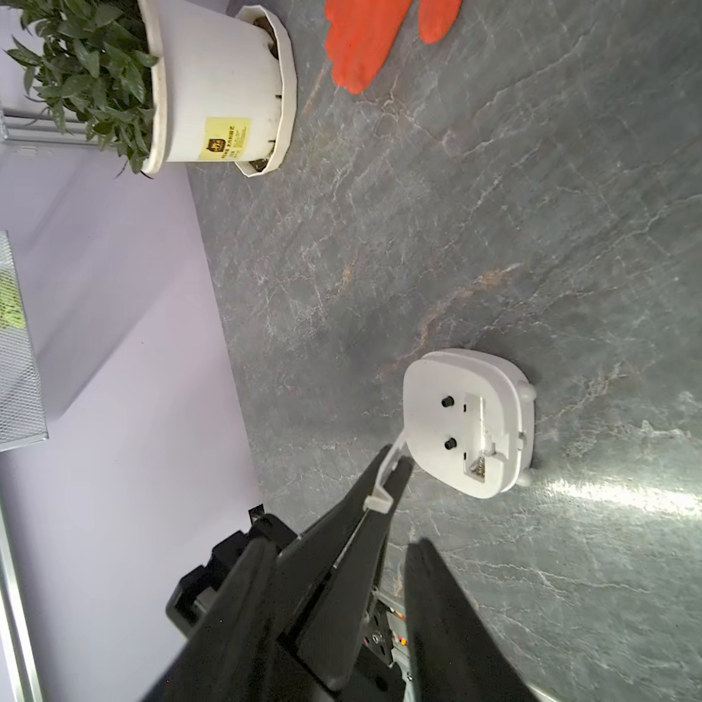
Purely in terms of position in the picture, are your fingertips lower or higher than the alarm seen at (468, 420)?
In the picture, the fingertips appear lower than the alarm seen at (468, 420).
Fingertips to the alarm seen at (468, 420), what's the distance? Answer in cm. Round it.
Looks like 20 cm.
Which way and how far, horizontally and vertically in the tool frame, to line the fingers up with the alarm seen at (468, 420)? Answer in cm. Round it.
It's 9 cm to the right and 8 cm down.
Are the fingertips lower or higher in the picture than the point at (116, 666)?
In the picture, the fingertips appear higher than the point at (116, 666).
